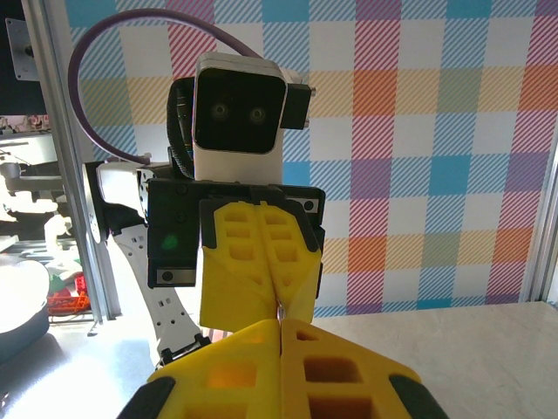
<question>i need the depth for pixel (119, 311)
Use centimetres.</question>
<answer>About 78.6 cm</answer>
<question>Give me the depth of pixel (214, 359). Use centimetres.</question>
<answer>About 7.2 cm</answer>
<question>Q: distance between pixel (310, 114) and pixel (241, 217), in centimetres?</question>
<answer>About 56.4 cm</answer>
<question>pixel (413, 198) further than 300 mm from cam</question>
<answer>Yep</answer>
